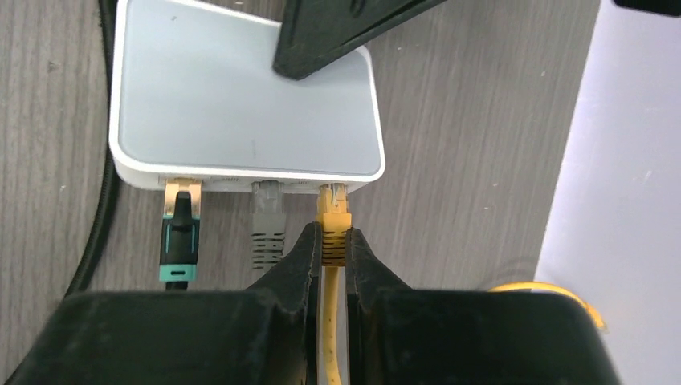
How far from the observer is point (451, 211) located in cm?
26.9

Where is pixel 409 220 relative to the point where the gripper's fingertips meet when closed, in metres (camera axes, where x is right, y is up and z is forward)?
(0.051, -0.002, 0.097)

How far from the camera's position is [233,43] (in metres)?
0.130

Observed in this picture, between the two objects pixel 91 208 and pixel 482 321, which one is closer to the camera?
pixel 482 321

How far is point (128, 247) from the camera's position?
153mm

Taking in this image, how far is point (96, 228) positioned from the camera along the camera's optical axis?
14.4 centimetres

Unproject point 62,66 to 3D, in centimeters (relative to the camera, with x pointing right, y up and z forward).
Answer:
(-10.6, 4.8, 13.0)

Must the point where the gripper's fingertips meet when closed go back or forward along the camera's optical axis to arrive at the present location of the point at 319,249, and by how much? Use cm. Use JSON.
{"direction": "back", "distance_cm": 3.8}

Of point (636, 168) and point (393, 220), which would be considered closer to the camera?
point (393, 220)

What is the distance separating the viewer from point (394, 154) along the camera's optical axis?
227mm

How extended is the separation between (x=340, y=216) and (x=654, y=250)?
1.028 ft

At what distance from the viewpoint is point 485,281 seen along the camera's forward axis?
313mm

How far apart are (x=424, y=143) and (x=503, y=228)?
13.3cm

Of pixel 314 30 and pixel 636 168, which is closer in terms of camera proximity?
pixel 314 30

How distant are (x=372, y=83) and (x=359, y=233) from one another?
7.4 centimetres

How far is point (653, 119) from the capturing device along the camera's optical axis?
30.4cm

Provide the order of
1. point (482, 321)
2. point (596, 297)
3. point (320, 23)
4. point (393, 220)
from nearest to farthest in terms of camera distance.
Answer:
1. point (482, 321)
2. point (320, 23)
3. point (393, 220)
4. point (596, 297)

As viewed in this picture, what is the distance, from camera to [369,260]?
10.1 centimetres

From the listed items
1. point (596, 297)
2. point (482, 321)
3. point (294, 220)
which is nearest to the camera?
point (482, 321)

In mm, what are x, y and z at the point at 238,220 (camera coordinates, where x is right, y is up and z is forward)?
(-54, -14, 178)

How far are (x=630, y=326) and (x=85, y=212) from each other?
1.363 feet

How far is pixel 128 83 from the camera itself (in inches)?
4.34

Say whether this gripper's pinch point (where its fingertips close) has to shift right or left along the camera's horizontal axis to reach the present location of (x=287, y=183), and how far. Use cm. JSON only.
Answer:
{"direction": "left", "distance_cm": 1.9}

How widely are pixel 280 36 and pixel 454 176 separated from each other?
178 millimetres

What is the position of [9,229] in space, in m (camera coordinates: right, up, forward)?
(-0.126, -0.014, 0.130)

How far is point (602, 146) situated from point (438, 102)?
0.679ft

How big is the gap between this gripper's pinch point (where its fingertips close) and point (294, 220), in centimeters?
5.1
